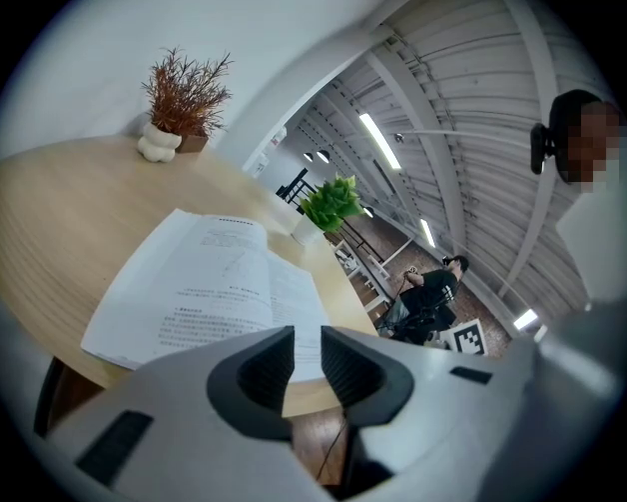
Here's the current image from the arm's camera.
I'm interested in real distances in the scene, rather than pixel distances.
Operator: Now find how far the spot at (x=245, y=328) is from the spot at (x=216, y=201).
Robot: I'd say 13.7 inches.
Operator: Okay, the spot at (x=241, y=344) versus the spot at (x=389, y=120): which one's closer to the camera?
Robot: Closer: the spot at (x=241, y=344)
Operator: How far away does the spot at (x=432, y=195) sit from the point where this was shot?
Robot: 110.2 inches, roughly.
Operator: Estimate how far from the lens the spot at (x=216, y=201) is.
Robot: Around 13.4 inches.
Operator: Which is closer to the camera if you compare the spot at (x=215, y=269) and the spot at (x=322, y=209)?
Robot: The spot at (x=215, y=269) is nearer.
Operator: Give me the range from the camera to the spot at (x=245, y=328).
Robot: About 5.0 inches from the camera.
